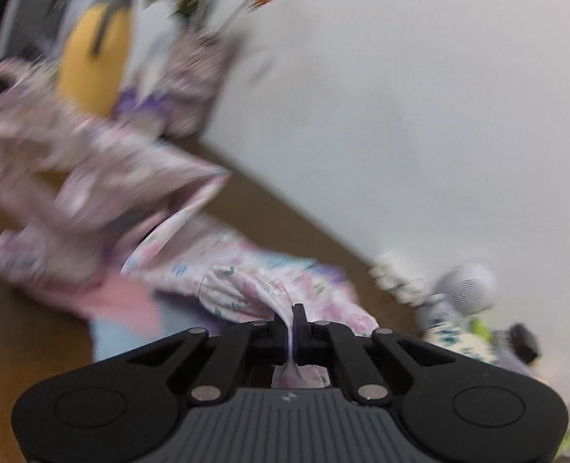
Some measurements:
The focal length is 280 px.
point (x=485, y=208) further than 610 mm from cam
(Y/N) -> N.
Report the depth value at point (x=468, y=104). Give it in mm. -> Around 340 mm.
the camera and point (x=448, y=197) less than 650 mm apart? (Y/N) -> Y.
Find the distance between point (x=323, y=357) and the camera. Give it in mm. -> Around 91 mm.
Compare the depth of point (x=277, y=191) and point (x=87, y=65). Which is farther? -> Point (x=277, y=191).
